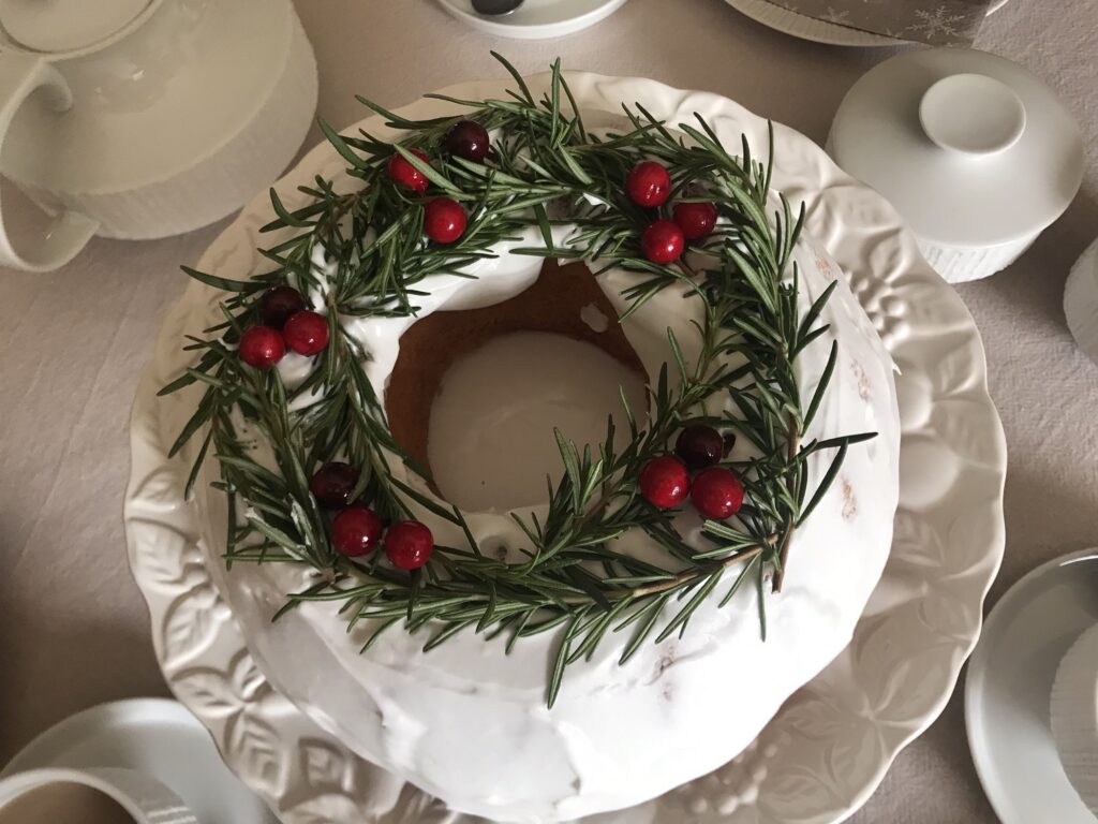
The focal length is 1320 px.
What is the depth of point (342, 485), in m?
0.372
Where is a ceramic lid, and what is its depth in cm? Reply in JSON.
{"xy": [962, 145], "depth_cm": 48.8}
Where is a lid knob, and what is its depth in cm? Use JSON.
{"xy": [972, 115], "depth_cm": 49.2}
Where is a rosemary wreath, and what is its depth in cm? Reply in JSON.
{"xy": [589, 477], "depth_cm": 36.3}
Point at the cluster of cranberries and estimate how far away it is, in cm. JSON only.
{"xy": [443, 208], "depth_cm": 38.6}
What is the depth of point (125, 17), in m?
0.471
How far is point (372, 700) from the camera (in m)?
0.382
